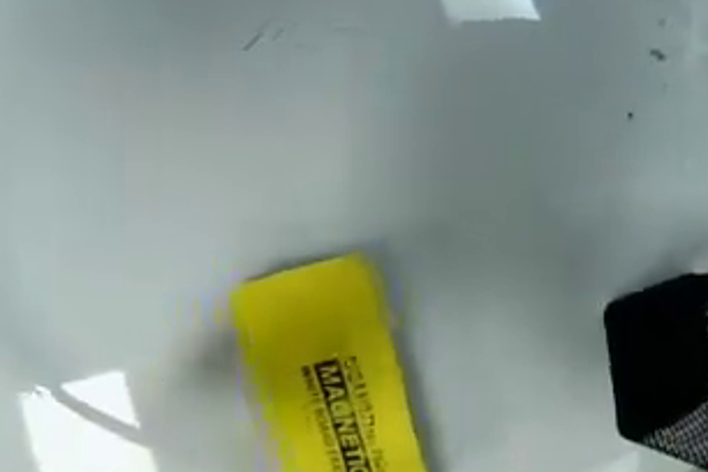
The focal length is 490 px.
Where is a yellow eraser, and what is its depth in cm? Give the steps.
Location: (313, 325)
Edge pixels: (272, 430), (404, 393)
Size in the image = √((404 - 272)² + (430 - 393)²) = 137 px
Actual size ≈ 4.6 cm
Distance from the camera = focal length × actual size / size in the image = 490 × 4.6 / 137 = 16.5 cm
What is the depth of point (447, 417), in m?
0.191
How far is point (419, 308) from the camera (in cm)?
18.8
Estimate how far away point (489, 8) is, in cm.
18.9
